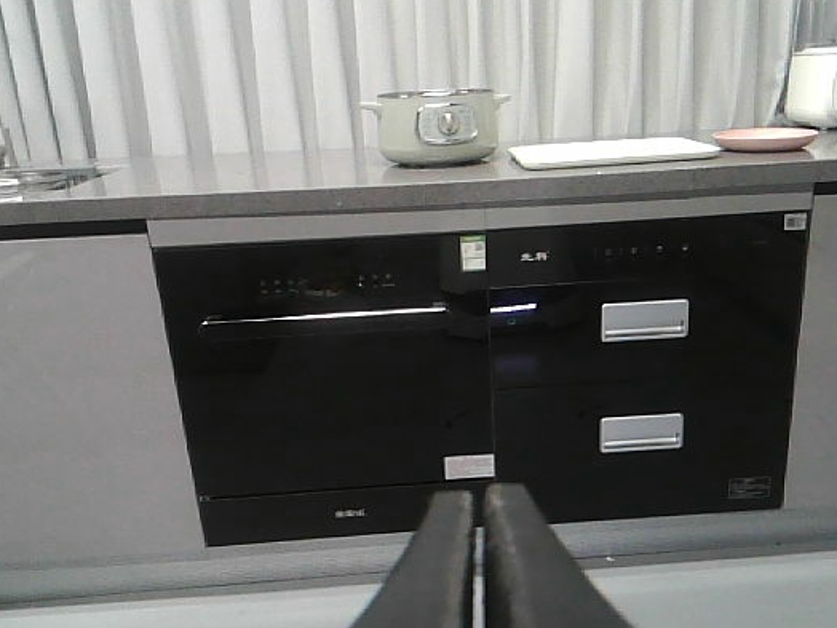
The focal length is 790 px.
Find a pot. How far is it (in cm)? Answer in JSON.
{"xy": [428, 127], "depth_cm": 148.9}
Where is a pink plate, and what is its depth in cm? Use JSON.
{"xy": [740, 139], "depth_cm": 152.0}
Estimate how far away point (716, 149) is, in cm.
150.4
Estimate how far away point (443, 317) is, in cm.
145.5
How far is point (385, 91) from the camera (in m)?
1.923
